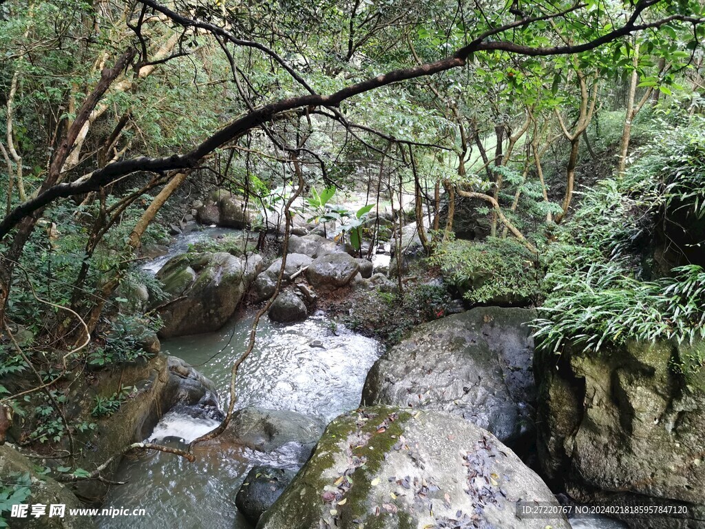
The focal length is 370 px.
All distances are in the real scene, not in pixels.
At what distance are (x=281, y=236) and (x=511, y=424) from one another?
945cm

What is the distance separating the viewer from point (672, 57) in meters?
2.29

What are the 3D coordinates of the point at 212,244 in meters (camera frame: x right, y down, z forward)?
(-3.78, -0.55, 9.91)

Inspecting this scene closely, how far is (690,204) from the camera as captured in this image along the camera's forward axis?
374cm

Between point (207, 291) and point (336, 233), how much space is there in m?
5.89

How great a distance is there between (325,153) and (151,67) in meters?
4.55

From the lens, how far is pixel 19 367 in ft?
11.7

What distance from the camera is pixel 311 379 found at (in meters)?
6.50

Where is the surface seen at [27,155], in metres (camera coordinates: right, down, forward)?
(-6.02, -2.02, 6.80)

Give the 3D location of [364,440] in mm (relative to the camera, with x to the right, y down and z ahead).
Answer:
(107, 1565, 3270)

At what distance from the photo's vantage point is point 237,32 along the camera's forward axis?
3207 millimetres

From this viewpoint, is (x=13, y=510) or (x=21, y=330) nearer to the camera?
(x=13, y=510)

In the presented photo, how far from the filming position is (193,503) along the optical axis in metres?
3.98

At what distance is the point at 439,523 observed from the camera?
2.76 metres

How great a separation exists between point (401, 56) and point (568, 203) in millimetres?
4064

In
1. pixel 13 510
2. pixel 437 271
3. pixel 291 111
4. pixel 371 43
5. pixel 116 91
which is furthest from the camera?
pixel 437 271

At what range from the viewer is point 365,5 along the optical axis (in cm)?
575

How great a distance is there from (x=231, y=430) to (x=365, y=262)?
6.29 meters

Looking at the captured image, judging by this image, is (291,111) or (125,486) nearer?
(291,111)

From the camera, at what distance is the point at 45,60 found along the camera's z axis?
505cm

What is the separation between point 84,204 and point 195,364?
325cm

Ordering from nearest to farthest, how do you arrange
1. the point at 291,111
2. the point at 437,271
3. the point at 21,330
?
the point at 291,111
the point at 21,330
the point at 437,271

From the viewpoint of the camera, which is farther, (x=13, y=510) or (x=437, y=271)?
(x=437, y=271)
